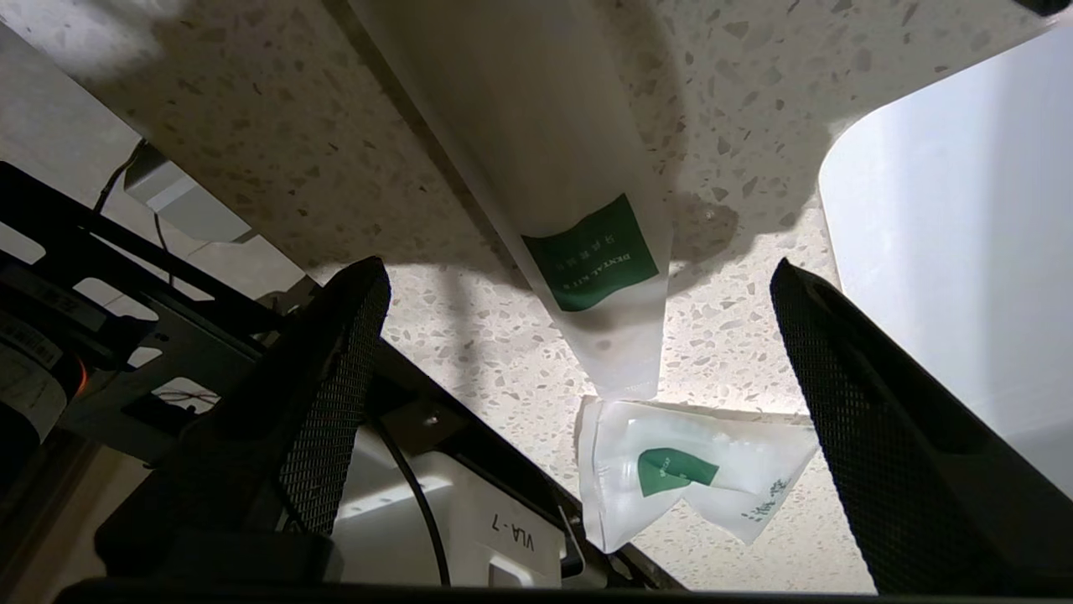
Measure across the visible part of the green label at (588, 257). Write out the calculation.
True span ≈ 2.6 cm
Opposite edges: (544, 277), (641, 235)
Span in pixels = √((641 - 544)² + (277 - 235)²) = 106 px
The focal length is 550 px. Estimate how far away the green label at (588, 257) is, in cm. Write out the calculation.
Depth = focal length × true span / span in pixels = 550 × 2.6 / 106 = 13.5 cm
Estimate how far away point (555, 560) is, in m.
0.48
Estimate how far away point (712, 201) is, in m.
0.14
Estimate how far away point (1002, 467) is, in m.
0.07
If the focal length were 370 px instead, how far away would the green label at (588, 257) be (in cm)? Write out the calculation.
Depth = focal length × true span / span in pixels = 370 × 2.6 / 106 = 9.1 cm
